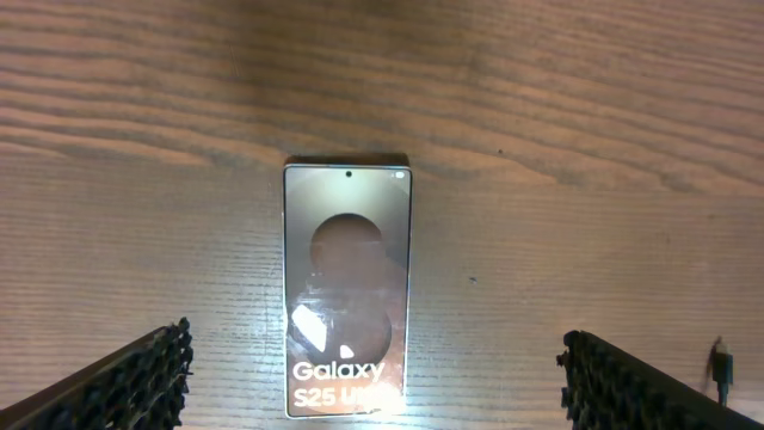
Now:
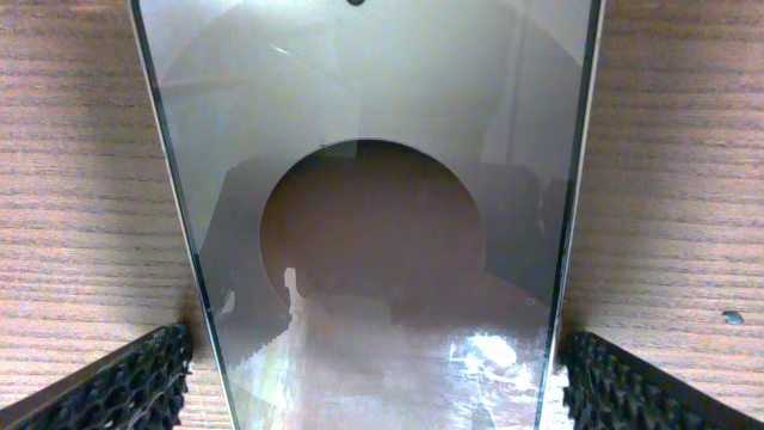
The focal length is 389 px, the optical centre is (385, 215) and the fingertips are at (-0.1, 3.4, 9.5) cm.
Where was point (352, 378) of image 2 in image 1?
[338, 302]
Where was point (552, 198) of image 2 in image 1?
[405, 236]
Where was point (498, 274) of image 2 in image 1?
[390, 257]
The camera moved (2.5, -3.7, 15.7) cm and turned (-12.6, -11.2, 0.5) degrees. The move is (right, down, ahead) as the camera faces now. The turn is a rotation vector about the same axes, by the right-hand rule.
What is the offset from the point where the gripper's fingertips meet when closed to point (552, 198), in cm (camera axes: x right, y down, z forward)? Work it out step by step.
Same point in image 1: (405, 236)
Lens distortion: small
Corrected for the turn = (405, 236) rotated by (12.6, 11.2, -0.5) degrees = (484, 148)
Disparity in x = 484 - 552 = -68 px
Pixels from centre = 484 - 385 = 99 px
Depth = (focal length × move right - pixels from centre × move ahead) / disparity = (389 × 2.5 - 99 × 15.7) / (-68) = (972.5 - 1554.3) / (-68) = -581.8 / (-68) = 8.6 cm
Right of the camera = (x - centre x) × depth / focal length = (552 - 385) × 8.6 / 389 = 3.7 cm
Down from the camera = (y - centre y) × depth / focal length = (198 - 215) × 8.6 / 389 = -0.4 cm
Offset = (right, down, depth) - fingertips = (3.7, -0.4, 8.6) - (-0.1, 3.4, 9.5) = (3.8, -3.8, -0.9) cm
Would closing now pinch that exact spot? no
